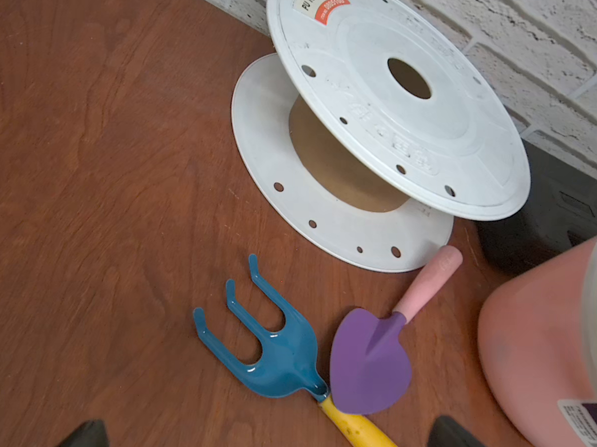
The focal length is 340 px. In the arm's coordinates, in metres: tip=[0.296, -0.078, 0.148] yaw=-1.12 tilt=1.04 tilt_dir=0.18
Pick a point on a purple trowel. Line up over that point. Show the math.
Purple trowel: pixel (368, 356)
Spot straight below the gripper: (176, 437)
Offset right in the picture ≈ 0.148 m
Offset up in the picture ≈ 0.056 m
Picture right, in the arm's axes = (cos(yaw), sin(yaw)) = (cos(-1.12), sin(-1.12)) = (0.436, -0.900)
Picture up, in the arm's axes = (-sin(yaw), cos(yaw)) = (0.900, 0.436)
Move = offset right × picture right + offset up × picture up = 0.148 × (0.436, -0.900) + 0.056 × (0.900, 0.436) = (0.115, -0.109) m
Target = tip + move = (0.296, -0.078) + (0.115, -0.109) = (0.411, -0.187) m
Distance to move = √(0.115² + (-0.109)²) = 0.158 m
Already lined up (within 0.02 m)? 0.158 ≥ 0.02, so no
